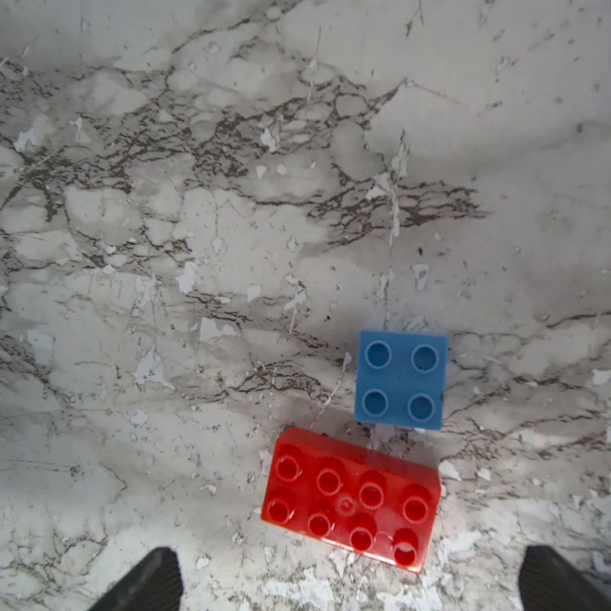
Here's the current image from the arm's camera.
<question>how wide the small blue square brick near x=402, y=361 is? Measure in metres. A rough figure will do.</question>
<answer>Approx. 0.03m.</answer>
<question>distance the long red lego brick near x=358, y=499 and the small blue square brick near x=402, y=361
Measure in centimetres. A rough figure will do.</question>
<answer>Approx. 5cm.</answer>
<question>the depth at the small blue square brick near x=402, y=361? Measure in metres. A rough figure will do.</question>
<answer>Approx. 0.14m.</answer>
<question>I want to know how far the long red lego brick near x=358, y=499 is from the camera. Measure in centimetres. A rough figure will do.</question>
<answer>Approx. 15cm.</answer>
